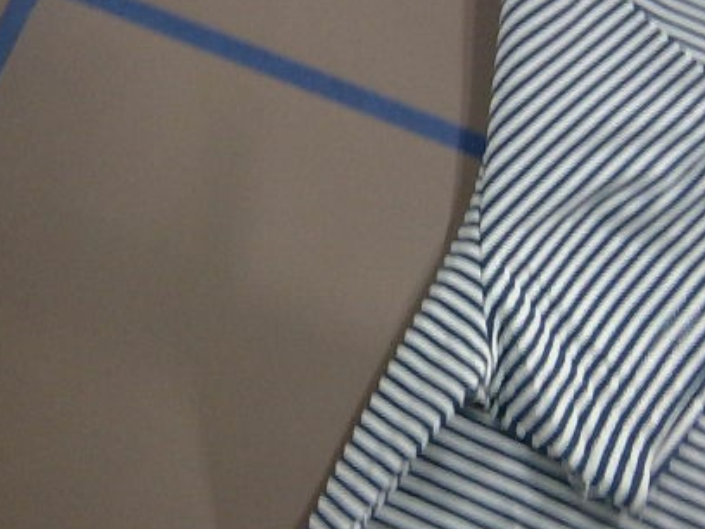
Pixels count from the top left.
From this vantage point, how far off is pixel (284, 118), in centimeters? That's 30.9 cm.
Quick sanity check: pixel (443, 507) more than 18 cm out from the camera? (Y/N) Y
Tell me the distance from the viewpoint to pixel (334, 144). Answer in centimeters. That's 31.0 cm.
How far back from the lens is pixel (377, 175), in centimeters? Roughly 31.0 cm from the viewpoint.
